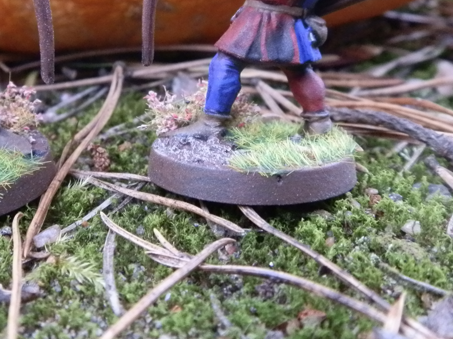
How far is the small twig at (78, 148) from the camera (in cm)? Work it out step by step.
Edges: (123, 72), (24, 241)
Actual size ≈ 2.8 cm
Size in the image = √((123 - 24)² + (241 - 72)²) = 196 px
Focal length ≈ 670 px
Distance from the camera = focal length × actual size / size in the image = 670 × 2.8 / 196 = 9.6 cm
